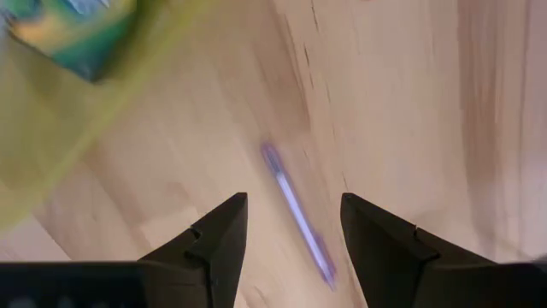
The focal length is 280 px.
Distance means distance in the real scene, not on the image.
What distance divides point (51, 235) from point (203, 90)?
13.5 centimetres

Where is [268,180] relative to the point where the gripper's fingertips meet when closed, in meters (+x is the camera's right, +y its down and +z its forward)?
(-0.012, -0.001, 0.076)

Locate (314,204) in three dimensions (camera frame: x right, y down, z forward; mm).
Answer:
(30, 35, 198)

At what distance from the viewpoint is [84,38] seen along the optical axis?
0.405 ft

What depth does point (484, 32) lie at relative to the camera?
0.567 feet

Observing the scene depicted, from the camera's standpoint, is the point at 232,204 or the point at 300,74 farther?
the point at 300,74

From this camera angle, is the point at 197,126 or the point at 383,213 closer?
the point at 383,213

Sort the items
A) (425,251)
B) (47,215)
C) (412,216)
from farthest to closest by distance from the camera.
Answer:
(412,216), (47,215), (425,251)

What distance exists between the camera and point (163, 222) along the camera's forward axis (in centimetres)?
18.3

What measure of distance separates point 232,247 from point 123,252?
145mm

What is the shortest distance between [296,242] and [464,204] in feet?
0.46

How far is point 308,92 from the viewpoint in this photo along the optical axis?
6.62 inches

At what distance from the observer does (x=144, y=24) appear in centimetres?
14.2

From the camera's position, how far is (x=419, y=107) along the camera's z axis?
0.18 m

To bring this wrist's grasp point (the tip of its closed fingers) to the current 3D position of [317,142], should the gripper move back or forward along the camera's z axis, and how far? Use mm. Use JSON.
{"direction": "forward", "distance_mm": 72}

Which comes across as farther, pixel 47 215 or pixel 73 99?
pixel 47 215

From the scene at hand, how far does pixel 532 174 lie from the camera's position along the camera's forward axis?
22.2 centimetres

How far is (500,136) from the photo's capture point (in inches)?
8.01

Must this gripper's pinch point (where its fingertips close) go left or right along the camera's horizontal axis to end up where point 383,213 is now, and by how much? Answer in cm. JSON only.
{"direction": "right", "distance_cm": 2.4}

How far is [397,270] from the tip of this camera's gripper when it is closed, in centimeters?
4.7

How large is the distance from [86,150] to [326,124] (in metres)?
0.14

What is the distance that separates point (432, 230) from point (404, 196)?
0.05 meters

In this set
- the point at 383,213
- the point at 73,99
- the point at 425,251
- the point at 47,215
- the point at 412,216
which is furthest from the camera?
the point at 412,216

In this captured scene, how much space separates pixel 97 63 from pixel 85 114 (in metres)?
0.04

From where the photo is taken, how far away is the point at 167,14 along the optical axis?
0.14 m

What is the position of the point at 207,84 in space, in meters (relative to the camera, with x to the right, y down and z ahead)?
(-0.036, -0.040, 0.157)

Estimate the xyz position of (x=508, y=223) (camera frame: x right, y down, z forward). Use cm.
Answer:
(20.7, 6.0, 23.9)
